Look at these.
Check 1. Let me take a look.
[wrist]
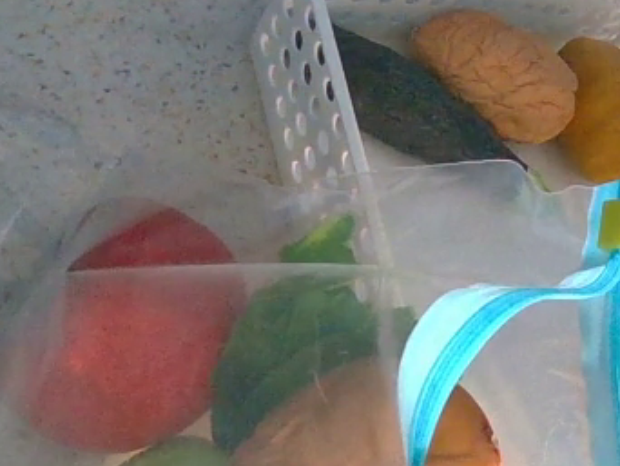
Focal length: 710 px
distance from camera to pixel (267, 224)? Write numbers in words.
thirty-one centimetres
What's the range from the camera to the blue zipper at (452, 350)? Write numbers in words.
nine centimetres
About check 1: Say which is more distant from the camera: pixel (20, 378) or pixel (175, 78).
pixel (175, 78)
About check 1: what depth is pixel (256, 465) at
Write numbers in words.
twenty centimetres
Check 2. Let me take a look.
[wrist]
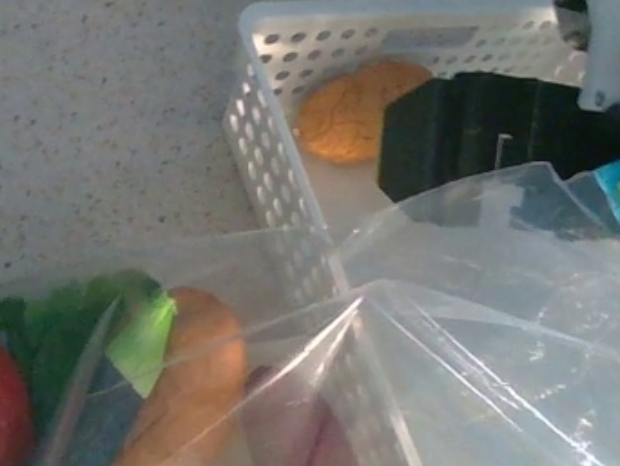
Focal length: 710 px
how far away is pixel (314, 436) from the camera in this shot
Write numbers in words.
thirty-two centimetres
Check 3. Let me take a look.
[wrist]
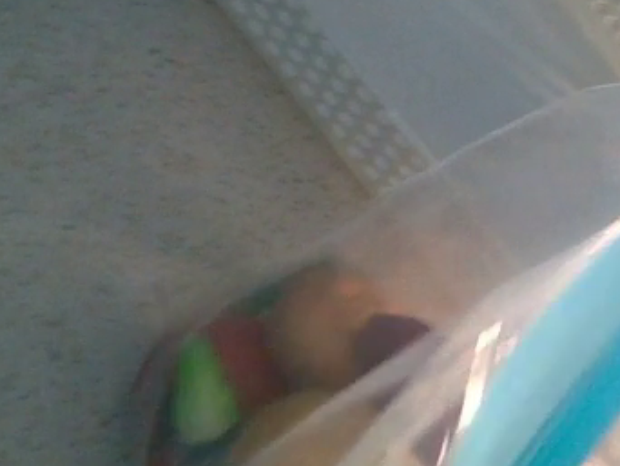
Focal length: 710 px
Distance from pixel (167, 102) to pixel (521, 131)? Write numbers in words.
twenty-two centimetres
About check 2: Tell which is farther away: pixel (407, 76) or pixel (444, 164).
pixel (407, 76)
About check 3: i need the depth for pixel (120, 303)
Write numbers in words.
thirty-six centimetres
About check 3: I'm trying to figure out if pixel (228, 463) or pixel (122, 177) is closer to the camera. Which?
pixel (228, 463)
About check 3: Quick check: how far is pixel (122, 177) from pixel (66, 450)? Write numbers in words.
fourteen centimetres
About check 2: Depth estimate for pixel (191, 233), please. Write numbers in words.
thirty-eight centimetres
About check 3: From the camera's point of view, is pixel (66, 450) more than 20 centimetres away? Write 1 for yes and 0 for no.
1
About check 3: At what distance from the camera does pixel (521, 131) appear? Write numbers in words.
forty-six centimetres
